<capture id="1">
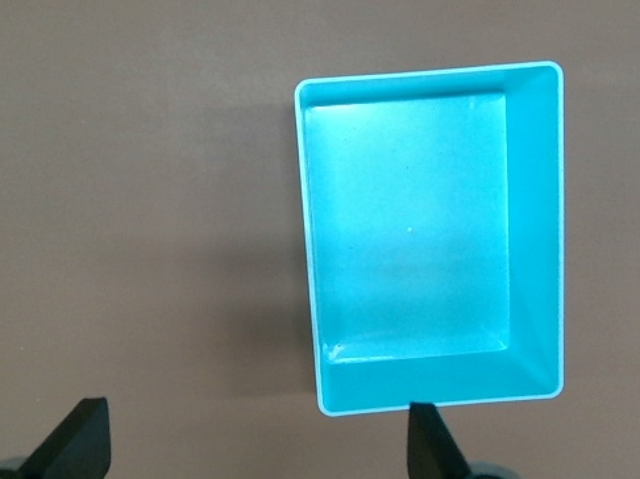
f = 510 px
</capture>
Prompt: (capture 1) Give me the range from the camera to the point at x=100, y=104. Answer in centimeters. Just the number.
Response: 53.8

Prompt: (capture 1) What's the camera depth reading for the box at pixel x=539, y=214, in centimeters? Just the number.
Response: 51.1

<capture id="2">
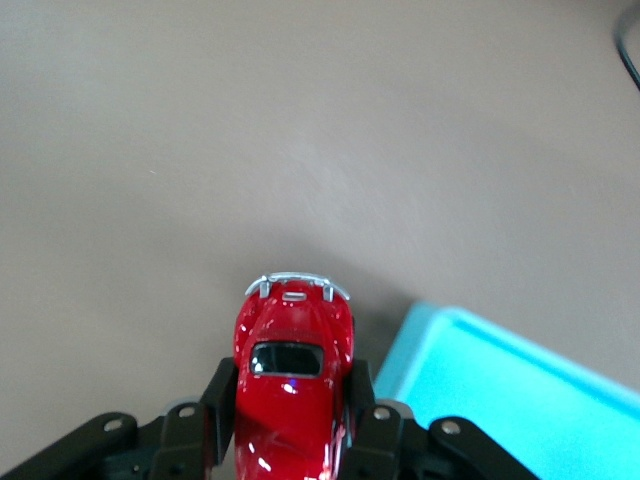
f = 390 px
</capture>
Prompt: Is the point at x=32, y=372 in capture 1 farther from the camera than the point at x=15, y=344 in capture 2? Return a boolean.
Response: True

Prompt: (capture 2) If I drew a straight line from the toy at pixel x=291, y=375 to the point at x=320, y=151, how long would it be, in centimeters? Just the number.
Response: 21.4

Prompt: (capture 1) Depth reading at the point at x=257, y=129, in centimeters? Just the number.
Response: 55.1

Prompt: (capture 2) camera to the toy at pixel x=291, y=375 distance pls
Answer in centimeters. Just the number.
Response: 13.0

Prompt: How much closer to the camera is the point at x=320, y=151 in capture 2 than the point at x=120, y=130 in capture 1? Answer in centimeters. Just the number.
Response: 23.5

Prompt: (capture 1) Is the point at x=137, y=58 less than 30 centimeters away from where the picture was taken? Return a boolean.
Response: False

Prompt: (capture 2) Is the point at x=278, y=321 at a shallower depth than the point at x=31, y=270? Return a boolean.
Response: True

